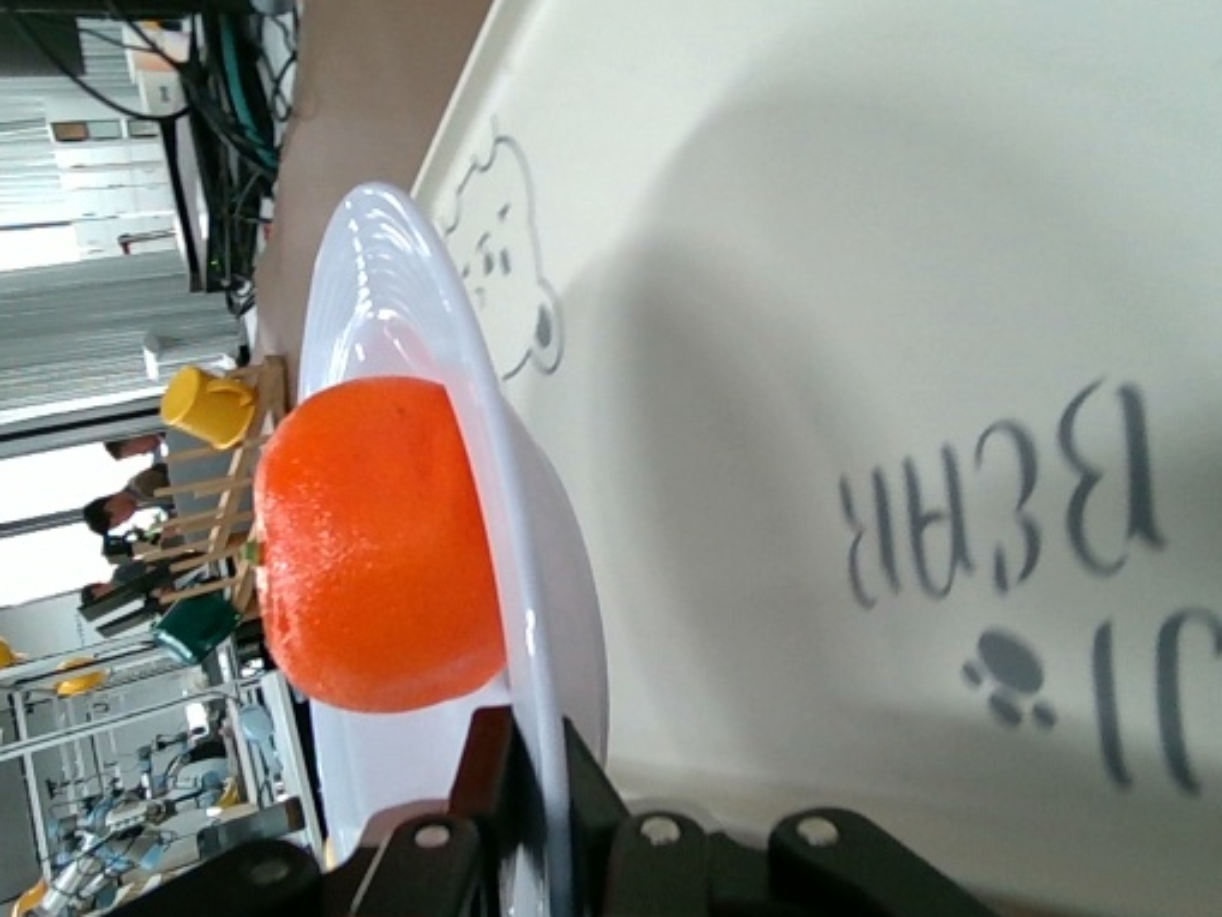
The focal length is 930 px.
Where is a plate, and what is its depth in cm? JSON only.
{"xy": [387, 313], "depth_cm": 23.7}
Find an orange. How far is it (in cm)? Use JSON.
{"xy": [378, 582], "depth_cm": 18.1}
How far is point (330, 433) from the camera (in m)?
0.191
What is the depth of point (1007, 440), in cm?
17.0
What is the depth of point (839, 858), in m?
0.107
